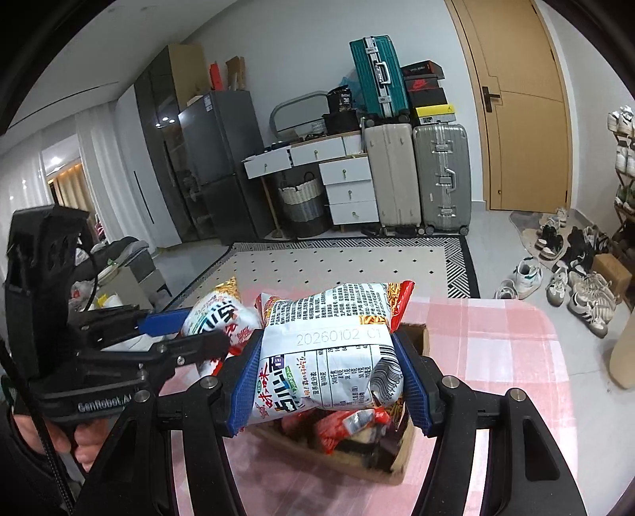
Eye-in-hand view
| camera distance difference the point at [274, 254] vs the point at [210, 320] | 2.03 metres. |
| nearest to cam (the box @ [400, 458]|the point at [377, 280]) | The box @ [400, 458]. |
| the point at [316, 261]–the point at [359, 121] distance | 1.21 metres. |
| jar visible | No. |
